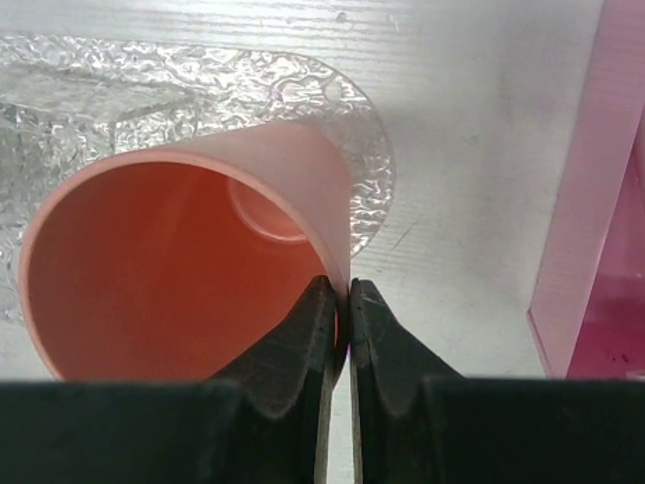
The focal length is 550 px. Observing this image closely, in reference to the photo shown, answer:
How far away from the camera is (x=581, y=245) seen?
216 millimetres

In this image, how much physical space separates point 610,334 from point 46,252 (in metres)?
0.251

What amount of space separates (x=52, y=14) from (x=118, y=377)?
20.1 centimetres

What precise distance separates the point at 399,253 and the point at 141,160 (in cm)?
18.0

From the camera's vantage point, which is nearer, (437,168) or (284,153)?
(284,153)

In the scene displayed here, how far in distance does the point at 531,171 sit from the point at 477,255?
0.050m

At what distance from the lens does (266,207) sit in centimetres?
24.8

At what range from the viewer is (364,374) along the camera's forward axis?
82mm

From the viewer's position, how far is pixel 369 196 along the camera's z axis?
0.278m

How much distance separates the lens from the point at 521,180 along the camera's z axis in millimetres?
262

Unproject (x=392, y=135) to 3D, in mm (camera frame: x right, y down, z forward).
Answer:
(35, -52, 266)

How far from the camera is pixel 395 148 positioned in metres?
0.268

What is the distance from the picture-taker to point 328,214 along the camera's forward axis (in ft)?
0.510

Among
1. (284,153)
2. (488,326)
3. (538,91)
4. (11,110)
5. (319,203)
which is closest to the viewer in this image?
(319,203)

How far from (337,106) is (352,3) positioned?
0.156 feet

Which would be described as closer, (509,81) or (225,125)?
(509,81)

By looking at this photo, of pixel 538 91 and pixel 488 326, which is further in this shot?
pixel 488 326

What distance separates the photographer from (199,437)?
0.034 metres

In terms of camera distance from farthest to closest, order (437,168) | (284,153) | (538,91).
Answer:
(437,168) > (538,91) > (284,153)

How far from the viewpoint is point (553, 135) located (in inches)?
9.95

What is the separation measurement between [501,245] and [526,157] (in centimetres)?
4.6

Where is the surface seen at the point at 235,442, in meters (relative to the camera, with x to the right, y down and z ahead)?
(-0.006, 0.015, 0.041)

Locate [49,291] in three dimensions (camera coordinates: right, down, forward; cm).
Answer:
(-7.4, 1.3, 15.2)
